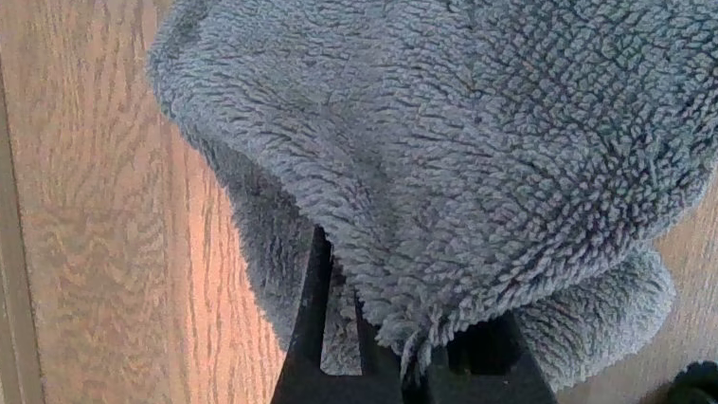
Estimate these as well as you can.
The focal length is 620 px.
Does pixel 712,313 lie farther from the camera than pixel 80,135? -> Yes
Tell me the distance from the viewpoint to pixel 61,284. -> Approximately 502 mm.
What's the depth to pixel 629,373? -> Depth: 553 mm.
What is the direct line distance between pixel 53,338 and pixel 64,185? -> About 144 mm apart.
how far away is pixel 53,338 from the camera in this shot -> It's 521 mm away.
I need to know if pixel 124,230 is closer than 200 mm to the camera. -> No
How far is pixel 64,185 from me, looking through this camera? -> It's roughly 471 mm from the lens.
